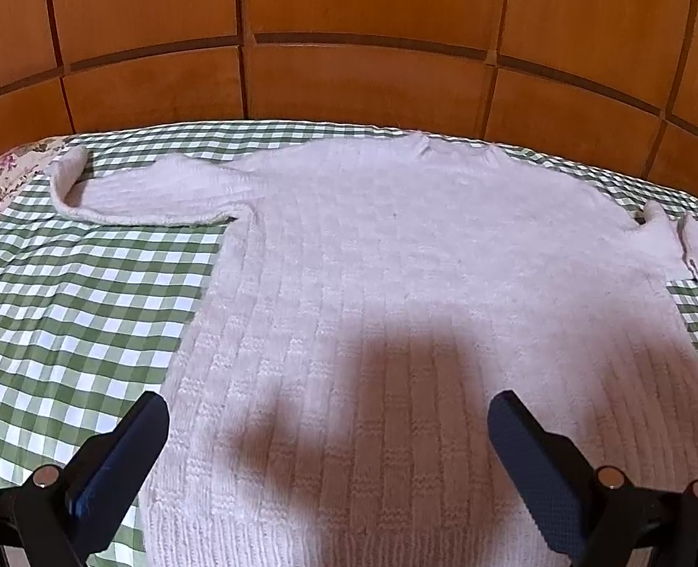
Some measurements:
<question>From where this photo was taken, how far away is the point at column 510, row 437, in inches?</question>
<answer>Roughly 3.7 in.</answer>
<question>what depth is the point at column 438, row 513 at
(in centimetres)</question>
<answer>About 18.2 cm from the camera.</answer>
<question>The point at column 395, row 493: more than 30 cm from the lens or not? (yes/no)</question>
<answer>No</answer>
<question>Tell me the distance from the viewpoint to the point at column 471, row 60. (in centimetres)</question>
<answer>50.8 cm from the camera.</answer>
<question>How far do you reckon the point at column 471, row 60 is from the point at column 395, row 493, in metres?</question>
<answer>~0.580 m</answer>
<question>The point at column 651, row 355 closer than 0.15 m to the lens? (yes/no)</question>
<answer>No</answer>
